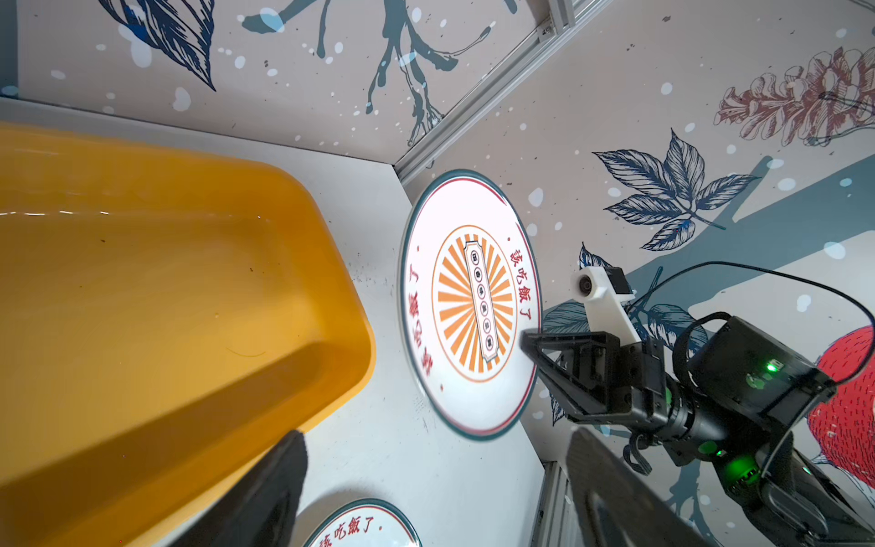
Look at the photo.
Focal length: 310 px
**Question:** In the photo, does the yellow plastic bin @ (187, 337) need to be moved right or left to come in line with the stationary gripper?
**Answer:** right

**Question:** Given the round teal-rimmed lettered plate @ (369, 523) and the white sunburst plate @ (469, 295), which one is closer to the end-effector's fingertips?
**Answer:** the white sunburst plate

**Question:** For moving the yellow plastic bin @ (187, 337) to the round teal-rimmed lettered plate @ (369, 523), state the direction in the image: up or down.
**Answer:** down

